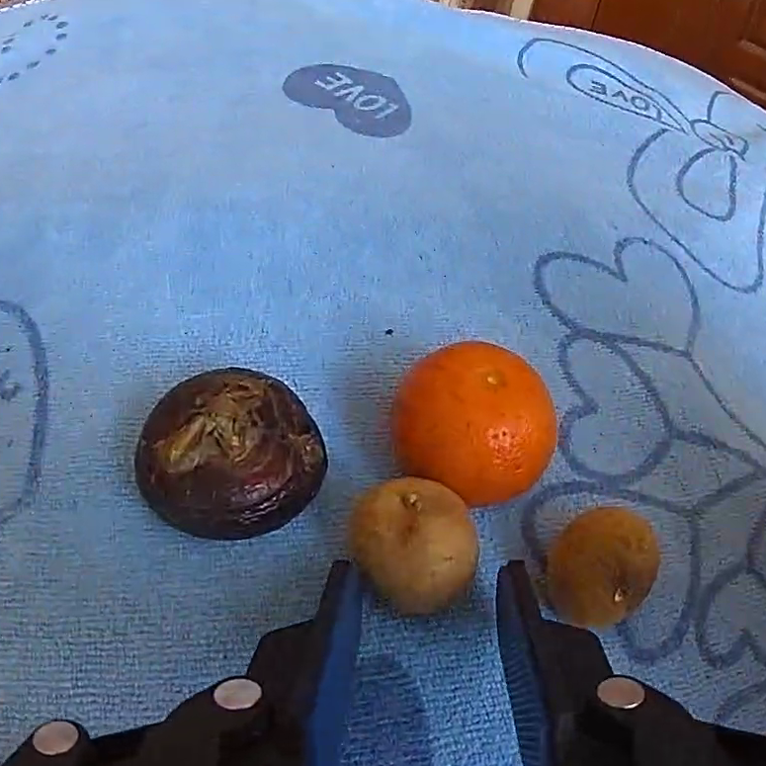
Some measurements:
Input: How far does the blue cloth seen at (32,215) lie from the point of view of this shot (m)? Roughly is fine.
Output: 0.17 meters
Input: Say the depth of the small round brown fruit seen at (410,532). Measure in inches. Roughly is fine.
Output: 5 inches
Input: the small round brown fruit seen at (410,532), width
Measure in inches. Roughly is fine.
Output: 1 inch
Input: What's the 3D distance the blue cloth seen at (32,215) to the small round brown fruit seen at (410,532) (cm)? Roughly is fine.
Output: 17 centimeters
